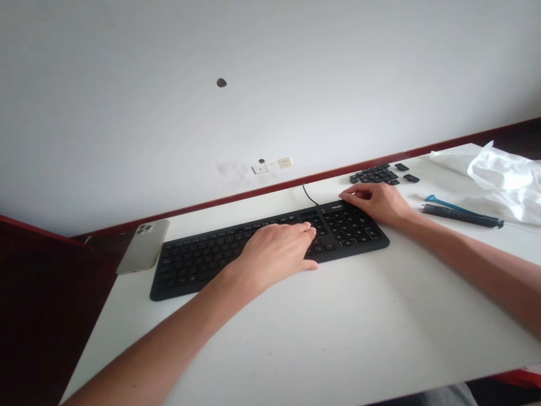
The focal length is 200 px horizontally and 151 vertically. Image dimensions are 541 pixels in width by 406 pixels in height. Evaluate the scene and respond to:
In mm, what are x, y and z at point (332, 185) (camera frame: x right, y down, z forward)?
(152, -54, 460)

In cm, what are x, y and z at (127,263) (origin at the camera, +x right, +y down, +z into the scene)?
(-30.2, 16.9, 44.3)

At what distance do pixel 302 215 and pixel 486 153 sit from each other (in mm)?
426

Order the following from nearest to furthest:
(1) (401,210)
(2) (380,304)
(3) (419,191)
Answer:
(2) (380,304), (1) (401,210), (3) (419,191)

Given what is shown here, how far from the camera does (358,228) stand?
34.5 cm

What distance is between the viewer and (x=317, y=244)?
333 mm

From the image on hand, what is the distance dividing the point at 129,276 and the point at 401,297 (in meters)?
0.49

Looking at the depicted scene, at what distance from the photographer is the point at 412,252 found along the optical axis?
285 millimetres

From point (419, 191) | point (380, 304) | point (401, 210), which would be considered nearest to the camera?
point (380, 304)

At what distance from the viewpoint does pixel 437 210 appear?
32.5 centimetres

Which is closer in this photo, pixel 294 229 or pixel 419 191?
pixel 294 229

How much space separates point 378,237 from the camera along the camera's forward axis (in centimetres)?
32.2

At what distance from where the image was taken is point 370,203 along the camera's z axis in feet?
1.08

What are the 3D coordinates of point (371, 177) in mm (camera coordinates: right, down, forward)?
(241, -79, 445)

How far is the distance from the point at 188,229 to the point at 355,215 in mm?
368

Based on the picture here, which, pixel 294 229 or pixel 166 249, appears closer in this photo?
pixel 294 229

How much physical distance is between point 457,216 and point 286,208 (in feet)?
1.02

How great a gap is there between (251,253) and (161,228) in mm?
360

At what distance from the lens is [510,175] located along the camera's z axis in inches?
13.05

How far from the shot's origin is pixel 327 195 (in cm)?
43.2

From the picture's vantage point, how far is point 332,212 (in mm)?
383

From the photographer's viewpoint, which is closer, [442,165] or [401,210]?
[401,210]

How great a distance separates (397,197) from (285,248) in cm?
22.6
